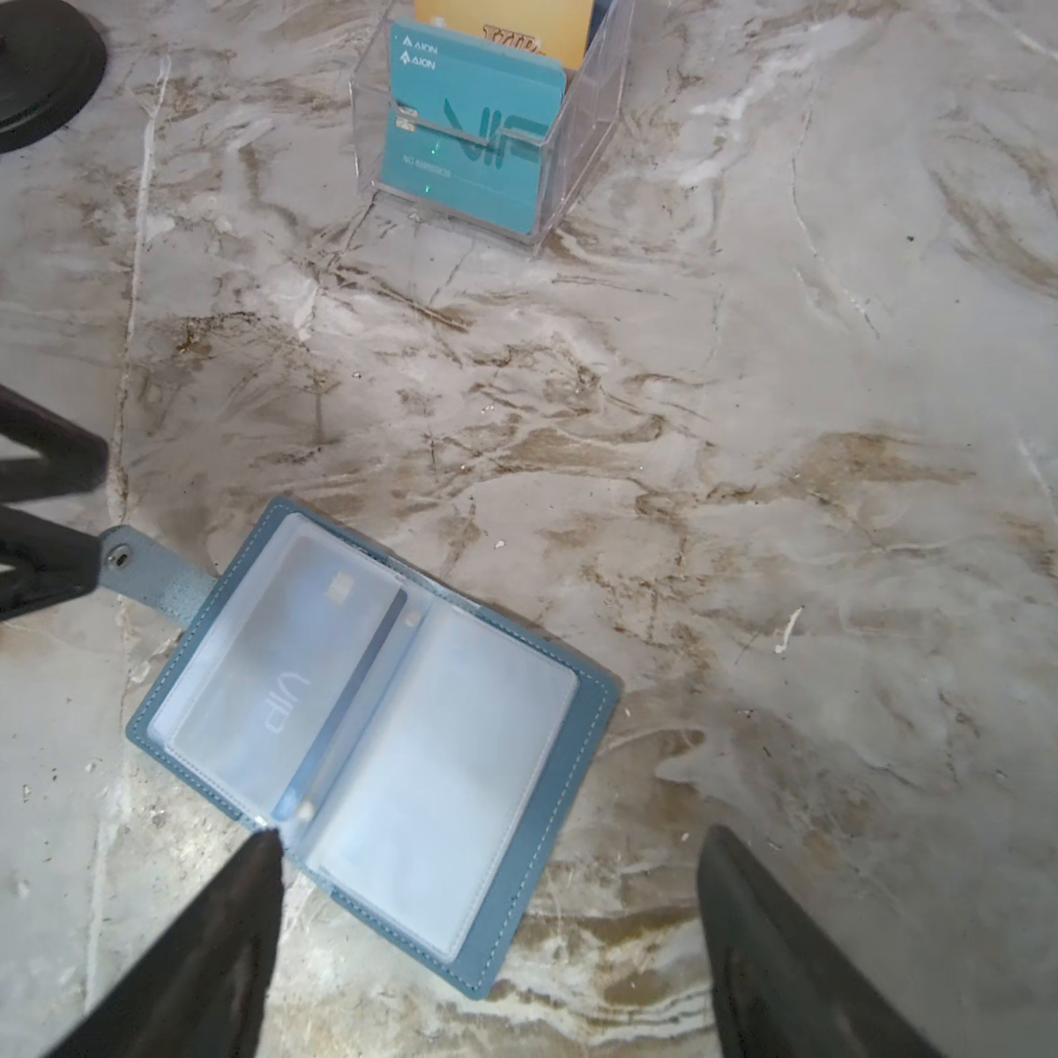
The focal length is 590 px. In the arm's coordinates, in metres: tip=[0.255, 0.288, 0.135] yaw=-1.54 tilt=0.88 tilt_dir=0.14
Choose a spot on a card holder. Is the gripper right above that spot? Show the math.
Card holder: at (371, 718)
Going straight down, the gripper lands at: (528, 826)
Error right in the picture ≈ -0.055 m
Error up in the picture ≈ 0.034 m
Picture right, in the arm's axes = (cos(yaw), sin(yaw)) = (cos(-1.54), sin(-1.54)) = (0.031, -1.000)
Picture up, in the arm's axes = (-sin(yaw), cos(yaw)) = (1.000, 0.031)
Move = error right × picture right + error up × picture up = -0.055 × (0.031, -1.000) + 0.034 × (1.000, 0.031) = (0.032, 0.056) m
New position = tip + move = (0.255, 0.288) + (0.032, 0.056) = (0.287, 0.344) m
Distance to move = √(0.032² + 0.056²) = 0.064 m
Lined up (within 0.02 m)? 0.064 ≥ 0.02, so no
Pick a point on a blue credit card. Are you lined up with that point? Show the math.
Blue credit card: at (477, 93)
Going straight down, the gripper lands at: (528, 826)
Error right in the picture ≈ -0.012 m
Error up in the picture ≈ 0.277 m
Picture right, in the arm's axes = (cos(yaw), sin(yaw)) = (cos(-1.54), sin(-1.54)) = (0.031, -1.000)
Picture up, in the arm's axes = (-sin(yaw), cos(yaw)) = (1.000, 0.031)
Move = error right × picture right + error up × picture up = -0.012 × (0.031, -1.000) + 0.277 × (1.000, 0.031) = (0.277, 0.021) m
New position = tip + move = (0.255, 0.288) + (0.277, 0.021) = (0.532, 0.309) m
Distance to move = √(0.277² + 0.021²) = 0.278 m
Lined up (within 0.02 m)? 0.278 ≥ 0.02, so no
